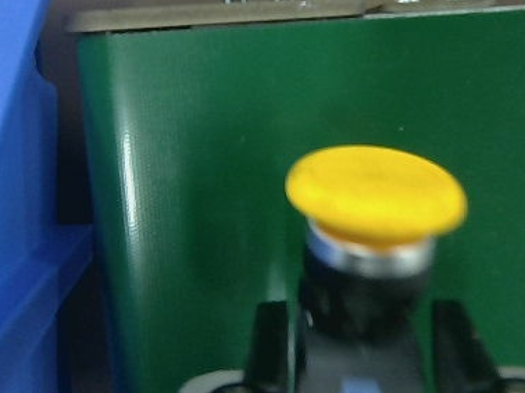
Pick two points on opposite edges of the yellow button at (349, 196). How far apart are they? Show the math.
Real size ≈ 4.1 cm
Endpoints: (288, 196), (464, 196)
Size in the image = 464 - 288 = 176 px
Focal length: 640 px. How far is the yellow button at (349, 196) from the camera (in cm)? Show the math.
Depth = focal length * real size / size in the image = 640 * 4.1 / 176 = 14.9 cm
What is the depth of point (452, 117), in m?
0.186
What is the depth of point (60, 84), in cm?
23.4
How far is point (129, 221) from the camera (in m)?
0.177
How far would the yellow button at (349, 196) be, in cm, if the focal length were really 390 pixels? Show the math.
Depth = focal length * real size / size in the image = 390 * 4.1 / 176 = 9.1 cm
